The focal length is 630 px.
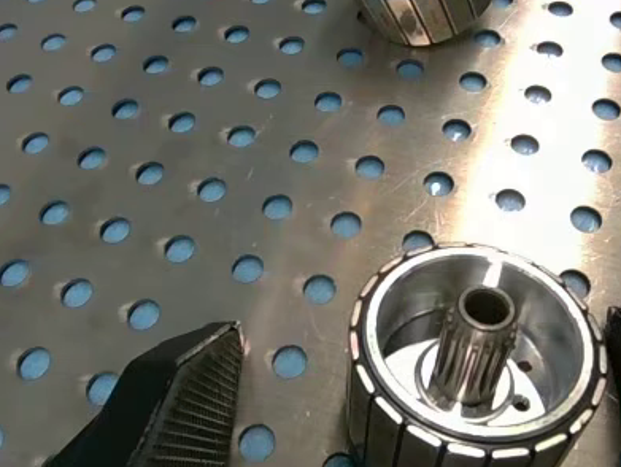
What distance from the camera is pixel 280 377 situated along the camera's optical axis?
11.1 cm

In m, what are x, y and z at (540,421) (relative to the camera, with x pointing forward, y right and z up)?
(0.080, 0.030, -0.025)

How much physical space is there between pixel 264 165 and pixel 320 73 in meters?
0.030

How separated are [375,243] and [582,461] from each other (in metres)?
0.054

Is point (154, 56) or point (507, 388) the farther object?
point (154, 56)

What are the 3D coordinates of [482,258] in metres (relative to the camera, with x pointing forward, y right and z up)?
(0.097, 0.027, -0.004)

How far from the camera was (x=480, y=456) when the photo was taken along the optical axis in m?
0.077

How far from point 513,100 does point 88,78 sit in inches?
4.08

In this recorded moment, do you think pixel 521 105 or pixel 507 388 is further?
pixel 521 105

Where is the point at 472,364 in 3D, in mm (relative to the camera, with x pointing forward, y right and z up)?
(84, 22, -18)

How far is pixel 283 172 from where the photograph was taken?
5.39 inches

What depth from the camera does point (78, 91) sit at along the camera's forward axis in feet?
0.528

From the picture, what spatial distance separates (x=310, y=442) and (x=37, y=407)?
0.051 meters

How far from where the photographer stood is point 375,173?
13.4 centimetres

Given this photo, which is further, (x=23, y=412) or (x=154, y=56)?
(x=154, y=56)

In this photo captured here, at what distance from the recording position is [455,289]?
0.326 feet

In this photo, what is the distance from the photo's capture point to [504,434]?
0.079m

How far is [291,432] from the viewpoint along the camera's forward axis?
0.345 feet

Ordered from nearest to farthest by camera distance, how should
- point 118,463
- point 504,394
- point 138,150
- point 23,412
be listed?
point 118,463
point 504,394
point 23,412
point 138,150

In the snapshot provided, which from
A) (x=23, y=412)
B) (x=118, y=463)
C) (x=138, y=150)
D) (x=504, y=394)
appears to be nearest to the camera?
(x=118, y=463)

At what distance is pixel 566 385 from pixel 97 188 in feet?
0.344

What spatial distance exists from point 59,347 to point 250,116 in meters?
0.064

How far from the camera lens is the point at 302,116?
0.146 m
